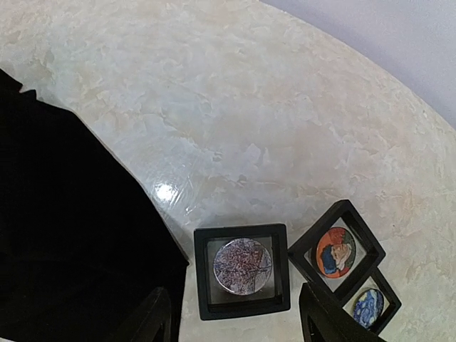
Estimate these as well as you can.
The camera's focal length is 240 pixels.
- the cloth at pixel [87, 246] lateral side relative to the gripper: Left.
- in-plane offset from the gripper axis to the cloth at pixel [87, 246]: Left: 11 cm, down: 3 cm.
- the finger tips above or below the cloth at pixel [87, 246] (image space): Below.
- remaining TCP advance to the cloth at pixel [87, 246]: 5 cm.
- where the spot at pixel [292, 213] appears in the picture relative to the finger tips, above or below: Above.
